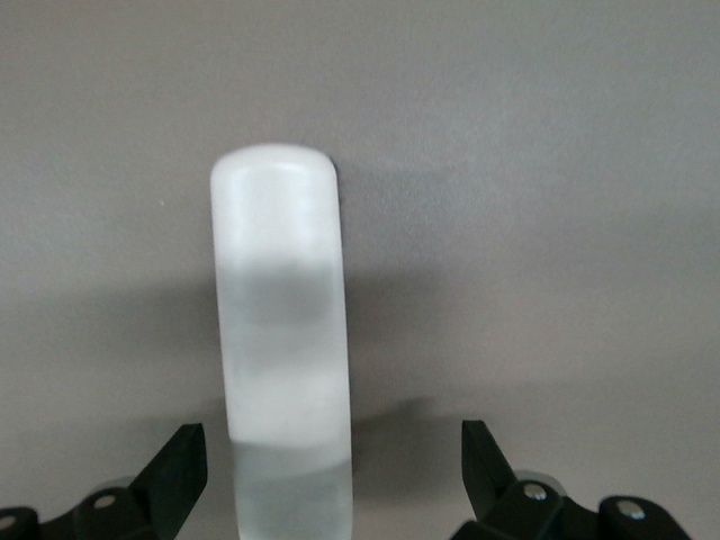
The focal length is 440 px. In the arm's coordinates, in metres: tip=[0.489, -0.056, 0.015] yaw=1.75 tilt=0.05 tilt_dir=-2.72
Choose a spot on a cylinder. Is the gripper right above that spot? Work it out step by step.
Cylinder: at (276, 213)
Spot straight below the gripper: (334, 430)
Offset right in the image ≈ -0.013 m
Offset up in the image ≈ 0.080 m
Image right, in the arm's axes = (cos(yaw), sin(yaw)) = (cos(1.75), sin(1.75)) = (-0.178, 0.984)
Image up, in the arm's axes = (-sin(yaw), cos(yaw)) = (-0.984, -0.178)
Move = offset right * image right + offset up * image up = -0.013 * (-0.178, 0.984) + 0.080 * (-0.984, -0.178) = (-0.076, -0.027) m
New position = tip + move = (0.489, -0.056) + (-0.076, -0.027) = (0.413, -0.083) m
Length of the move = sqrt((-0.076)^2 + (-0.027)^2) = 0.081 m
Lined up (within 0.02 m)? 0.081 >= 0.02, so no
